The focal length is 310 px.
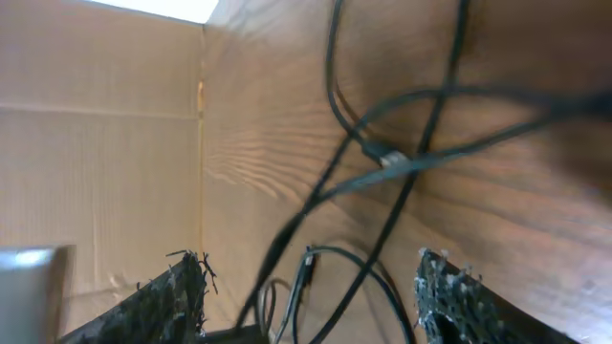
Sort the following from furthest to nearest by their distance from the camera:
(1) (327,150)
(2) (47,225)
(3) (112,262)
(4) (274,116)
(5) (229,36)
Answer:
(3) (112,262) → (2) (47,225) → (5) (229,36) → (4) (274,116) → (1) (327,150)

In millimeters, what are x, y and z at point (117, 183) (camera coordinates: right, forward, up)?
(-391, 647, -28)

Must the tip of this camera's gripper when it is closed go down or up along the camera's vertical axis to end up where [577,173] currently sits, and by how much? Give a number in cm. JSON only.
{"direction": "up", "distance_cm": 3.4}

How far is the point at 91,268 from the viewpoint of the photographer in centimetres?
64.3

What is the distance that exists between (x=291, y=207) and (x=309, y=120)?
90 millimetres

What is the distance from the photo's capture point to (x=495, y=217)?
0.439 feet

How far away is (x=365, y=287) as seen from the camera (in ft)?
0.695

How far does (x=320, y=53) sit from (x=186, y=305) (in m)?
0.225

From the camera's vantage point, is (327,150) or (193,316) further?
(327,150)

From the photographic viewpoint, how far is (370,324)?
209 millimetres

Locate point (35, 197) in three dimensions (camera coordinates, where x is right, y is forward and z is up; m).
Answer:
(-0.511, 0.587, -0.051)

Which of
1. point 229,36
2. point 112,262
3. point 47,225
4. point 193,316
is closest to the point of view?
point 193,316

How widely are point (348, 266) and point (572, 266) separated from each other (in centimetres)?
13.9

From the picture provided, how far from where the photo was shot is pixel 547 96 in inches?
4.55

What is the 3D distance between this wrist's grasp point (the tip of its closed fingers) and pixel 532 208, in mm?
96

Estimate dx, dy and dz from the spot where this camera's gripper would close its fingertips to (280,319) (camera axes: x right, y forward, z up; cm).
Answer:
(-2.5, 24.7, -13.0)

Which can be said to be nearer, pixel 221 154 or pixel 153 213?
pixel 221 154

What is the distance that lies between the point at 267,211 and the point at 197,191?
0.409 metres

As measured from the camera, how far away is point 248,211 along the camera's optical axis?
43.2 centimetres

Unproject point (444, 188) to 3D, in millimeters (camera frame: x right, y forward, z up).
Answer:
(71, 156, -9)

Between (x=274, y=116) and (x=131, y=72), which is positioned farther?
(x=131, y=72)

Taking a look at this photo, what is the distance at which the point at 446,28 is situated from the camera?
0.153m

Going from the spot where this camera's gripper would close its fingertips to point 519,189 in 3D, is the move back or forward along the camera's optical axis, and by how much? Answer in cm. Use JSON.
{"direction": "forward", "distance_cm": 3.0}

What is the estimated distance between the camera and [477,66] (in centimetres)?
13.9

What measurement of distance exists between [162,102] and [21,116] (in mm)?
242

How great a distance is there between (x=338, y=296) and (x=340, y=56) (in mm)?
184

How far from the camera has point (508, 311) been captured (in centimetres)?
6.0
